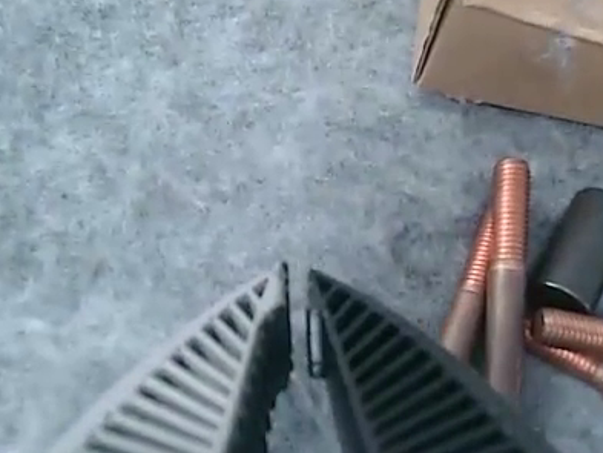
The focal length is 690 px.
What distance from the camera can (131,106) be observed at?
17.5 cm

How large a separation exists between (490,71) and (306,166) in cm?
5.2

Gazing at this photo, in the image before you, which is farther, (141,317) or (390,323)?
(141,317)

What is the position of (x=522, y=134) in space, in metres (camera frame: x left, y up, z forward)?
(-0.058, 0.024, 0.177)

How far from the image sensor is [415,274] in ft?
0.53

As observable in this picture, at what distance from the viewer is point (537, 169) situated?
174mm

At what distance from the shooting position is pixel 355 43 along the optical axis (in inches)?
7.20

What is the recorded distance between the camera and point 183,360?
10.6cm

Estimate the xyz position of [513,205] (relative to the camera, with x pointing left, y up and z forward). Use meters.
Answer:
(-0.049, 0.005, 0.157)

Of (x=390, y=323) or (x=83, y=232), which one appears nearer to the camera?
(x=390, y=323)

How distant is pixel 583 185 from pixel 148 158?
0.11 meters

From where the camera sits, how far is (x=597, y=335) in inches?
5.92

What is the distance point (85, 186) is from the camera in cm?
16.8

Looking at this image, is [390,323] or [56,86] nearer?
[390,323]

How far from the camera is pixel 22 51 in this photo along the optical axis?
17.9 centimetres

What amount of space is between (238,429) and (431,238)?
3.36 inches

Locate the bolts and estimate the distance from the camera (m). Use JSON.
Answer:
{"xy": [504, 274], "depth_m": 0.151}

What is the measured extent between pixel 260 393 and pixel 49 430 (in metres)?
0.07
